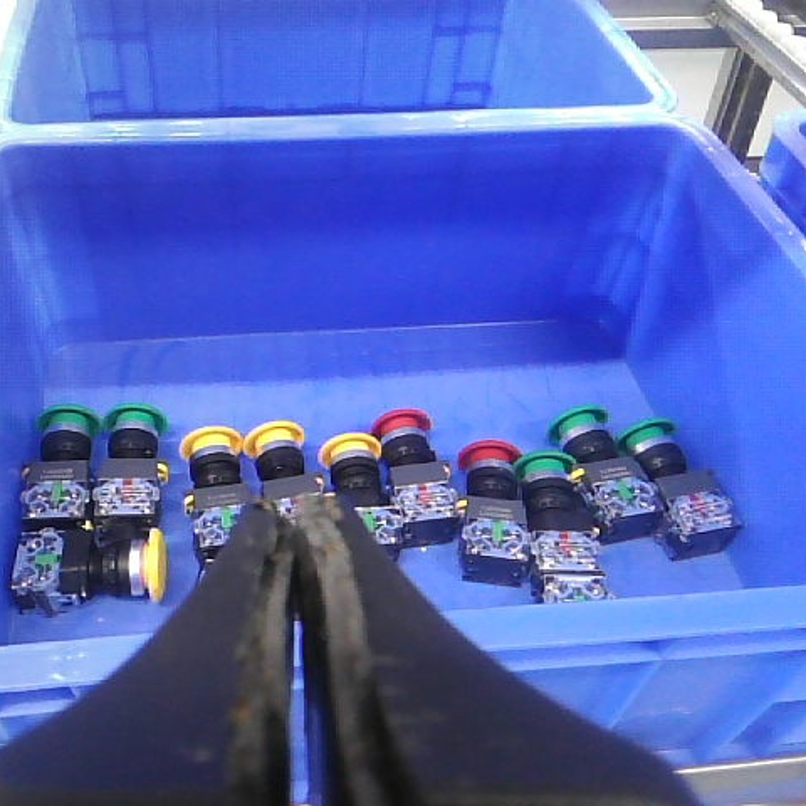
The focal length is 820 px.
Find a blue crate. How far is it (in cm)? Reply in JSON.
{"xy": [83, 59], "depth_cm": 74.7}
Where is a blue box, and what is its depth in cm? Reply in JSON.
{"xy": [318, 272], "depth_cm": 54.9}
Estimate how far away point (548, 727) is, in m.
0.063
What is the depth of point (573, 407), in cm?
54.6
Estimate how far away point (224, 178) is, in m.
0.491
